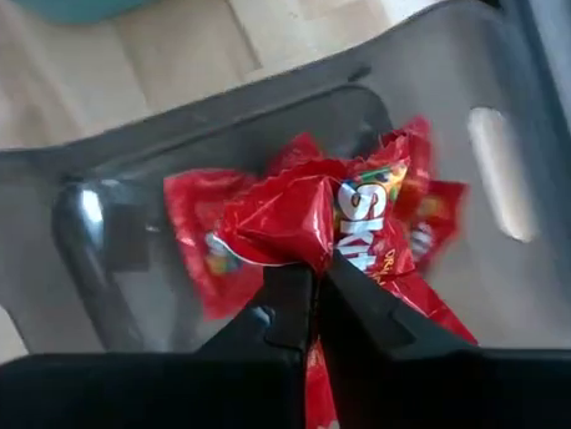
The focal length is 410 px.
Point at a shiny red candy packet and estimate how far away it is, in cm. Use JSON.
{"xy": [198, 191], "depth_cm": 18.4}
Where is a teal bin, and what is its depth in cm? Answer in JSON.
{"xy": [67, 0], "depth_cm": 14.4}
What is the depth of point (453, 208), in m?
0.176
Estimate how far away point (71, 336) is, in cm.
18.7
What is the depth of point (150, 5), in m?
0.188
